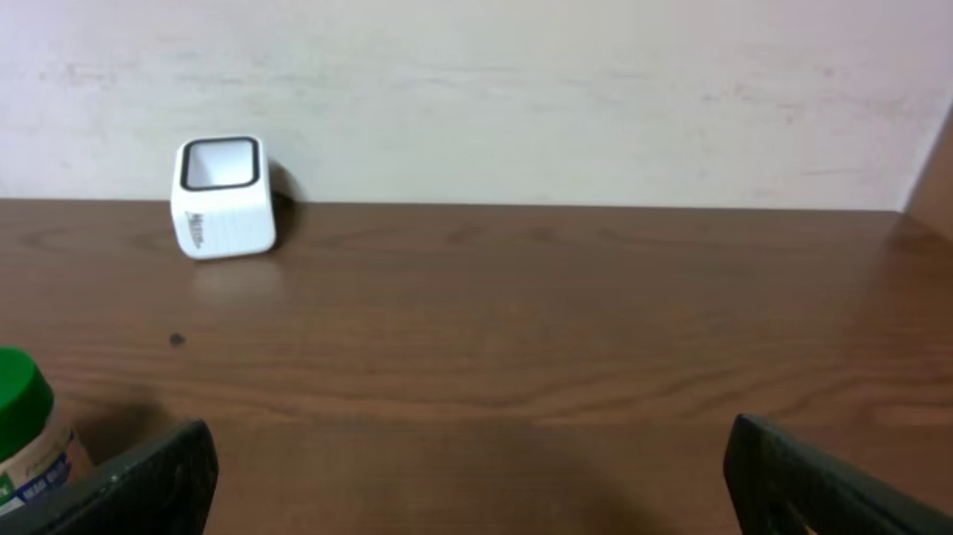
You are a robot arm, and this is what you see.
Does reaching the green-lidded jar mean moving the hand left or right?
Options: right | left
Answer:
left
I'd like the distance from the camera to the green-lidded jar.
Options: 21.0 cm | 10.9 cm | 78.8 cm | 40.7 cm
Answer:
21.0 cm
